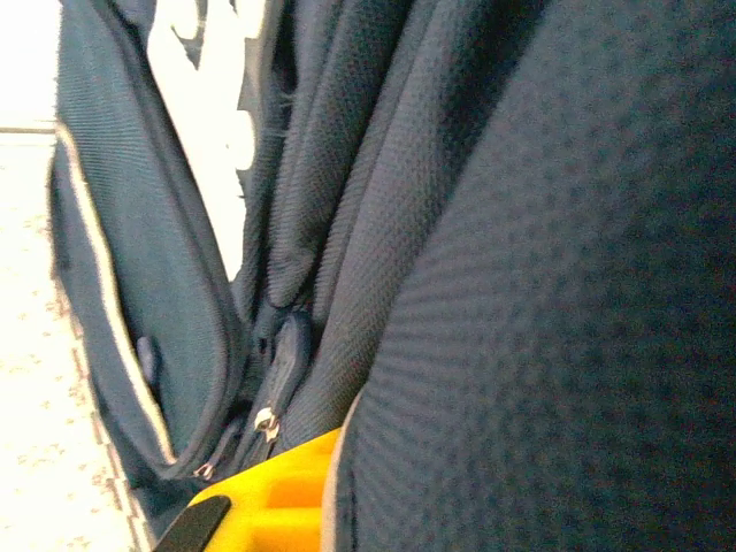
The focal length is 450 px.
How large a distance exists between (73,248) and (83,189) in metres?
0.06

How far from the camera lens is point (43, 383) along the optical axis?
0.56 m

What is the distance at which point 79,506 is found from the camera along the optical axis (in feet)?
1.80

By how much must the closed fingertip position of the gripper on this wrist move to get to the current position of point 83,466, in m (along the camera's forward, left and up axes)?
(0.468, 0.364, -0.205)

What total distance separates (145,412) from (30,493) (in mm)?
415

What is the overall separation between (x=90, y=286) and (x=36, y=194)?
0.43 meters

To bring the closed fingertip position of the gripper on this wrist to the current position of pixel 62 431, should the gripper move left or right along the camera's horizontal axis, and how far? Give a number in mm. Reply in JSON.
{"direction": "left", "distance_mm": 387}

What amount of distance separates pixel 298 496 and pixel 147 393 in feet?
0.74

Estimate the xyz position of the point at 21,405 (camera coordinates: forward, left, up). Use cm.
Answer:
(54.0, 42.4, -15.7)

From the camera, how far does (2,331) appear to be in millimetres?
547

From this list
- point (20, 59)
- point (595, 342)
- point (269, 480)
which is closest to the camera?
point (595, 342)

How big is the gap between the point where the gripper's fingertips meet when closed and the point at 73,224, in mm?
285

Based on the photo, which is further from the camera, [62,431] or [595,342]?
[62,431]

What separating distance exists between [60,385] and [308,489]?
0.64 metres

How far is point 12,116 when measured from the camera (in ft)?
1.89

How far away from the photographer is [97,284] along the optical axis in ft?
0.93

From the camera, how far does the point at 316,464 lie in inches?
2.90

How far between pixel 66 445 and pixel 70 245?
1.267ft

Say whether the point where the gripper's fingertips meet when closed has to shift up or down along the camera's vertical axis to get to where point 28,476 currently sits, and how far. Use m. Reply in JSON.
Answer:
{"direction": "down", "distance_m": 0.203}

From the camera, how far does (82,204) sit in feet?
0.89

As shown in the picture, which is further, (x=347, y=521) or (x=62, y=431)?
(x=62, y=431)

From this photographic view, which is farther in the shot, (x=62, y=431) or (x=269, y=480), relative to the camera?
(x=62, y=431)

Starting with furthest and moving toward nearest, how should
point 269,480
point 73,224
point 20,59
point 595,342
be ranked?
point 20,59 → point 73,224 → point 269,480 → point 595,342

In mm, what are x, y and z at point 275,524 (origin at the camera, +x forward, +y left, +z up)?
(59, 13, -33)

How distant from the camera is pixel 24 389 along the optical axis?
1.793 feet

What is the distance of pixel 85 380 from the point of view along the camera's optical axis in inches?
20.36

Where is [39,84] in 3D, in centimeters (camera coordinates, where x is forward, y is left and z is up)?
(54.0, 40.2, 23.3)
